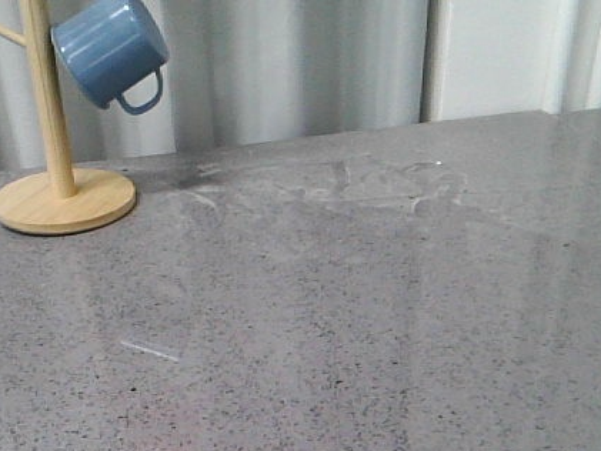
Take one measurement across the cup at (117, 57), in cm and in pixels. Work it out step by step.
Physical size ~ 7.9 cm
Edges: (76, 82), (160, 33)
Size in the image = sqrt((160 - 76)**2 + (82 - 33)**2) = 97 px
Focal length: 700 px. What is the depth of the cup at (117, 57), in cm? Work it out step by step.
Distance = focal length * physical size / size in the image = 700 * 7.9 / 97 = 57.0 cm
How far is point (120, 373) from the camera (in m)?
0.410
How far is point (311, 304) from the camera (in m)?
0.459
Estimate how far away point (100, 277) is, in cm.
51.5
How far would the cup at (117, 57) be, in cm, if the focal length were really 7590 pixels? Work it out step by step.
Distance = focal length * physical size / size in the image = 7590 * 7.9 / 97 = 618.2 cm
